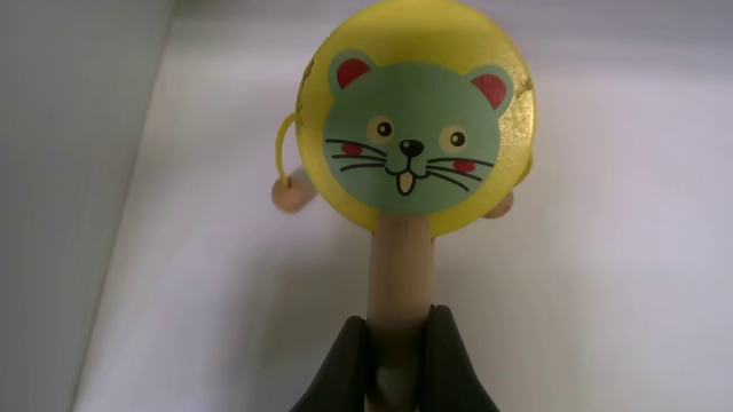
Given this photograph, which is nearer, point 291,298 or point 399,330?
point 399,330

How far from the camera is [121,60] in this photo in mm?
136

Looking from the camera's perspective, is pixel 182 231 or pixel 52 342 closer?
pixel 52 342

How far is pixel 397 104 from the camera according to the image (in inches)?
3.35

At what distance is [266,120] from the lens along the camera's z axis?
0.153 metres

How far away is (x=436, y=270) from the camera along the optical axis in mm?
137

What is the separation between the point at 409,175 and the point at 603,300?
102 mm

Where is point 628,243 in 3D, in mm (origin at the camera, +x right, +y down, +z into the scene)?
(104, 13, 146)

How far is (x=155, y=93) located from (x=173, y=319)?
0.305 ft

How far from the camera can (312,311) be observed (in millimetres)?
129

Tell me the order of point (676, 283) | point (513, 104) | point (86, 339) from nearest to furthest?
point (513, 104)
point (86, 339)
point (676, 283)

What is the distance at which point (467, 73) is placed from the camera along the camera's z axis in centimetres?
8.4

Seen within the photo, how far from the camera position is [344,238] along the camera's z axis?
13.8 cm

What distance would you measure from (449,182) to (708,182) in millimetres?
144

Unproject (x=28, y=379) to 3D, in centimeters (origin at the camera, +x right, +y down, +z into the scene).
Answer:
(-8.7, 4.4, 9.6)

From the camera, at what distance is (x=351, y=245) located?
137mm

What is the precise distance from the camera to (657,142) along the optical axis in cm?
16.3

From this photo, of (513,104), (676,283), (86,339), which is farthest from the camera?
(676,283)

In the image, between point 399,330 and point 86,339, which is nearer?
point 399,330

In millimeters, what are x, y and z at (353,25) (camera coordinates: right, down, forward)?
(-3, -43, 87)

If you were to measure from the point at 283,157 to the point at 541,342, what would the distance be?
0.117 meters

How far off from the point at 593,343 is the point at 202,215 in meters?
0.149

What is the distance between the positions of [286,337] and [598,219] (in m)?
0.128
